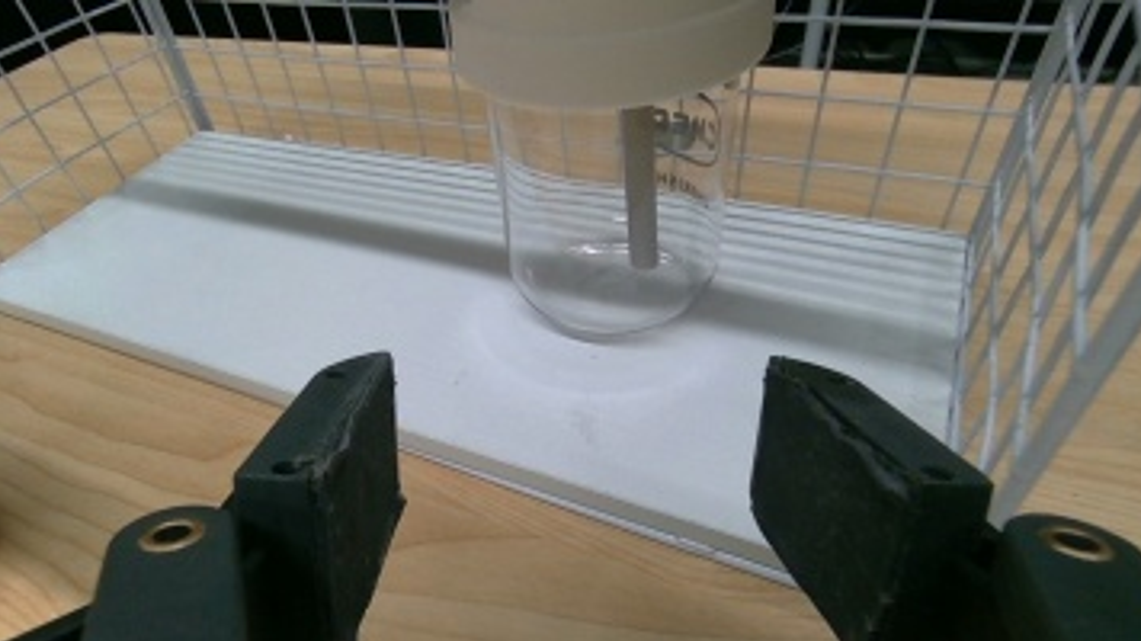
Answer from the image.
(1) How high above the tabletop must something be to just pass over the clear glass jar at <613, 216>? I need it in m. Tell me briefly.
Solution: Its top is 0.097 metres up.
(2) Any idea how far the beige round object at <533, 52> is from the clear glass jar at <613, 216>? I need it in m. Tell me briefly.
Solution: Roughly 0.051 metres.
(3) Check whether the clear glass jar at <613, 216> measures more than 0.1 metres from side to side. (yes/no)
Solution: no
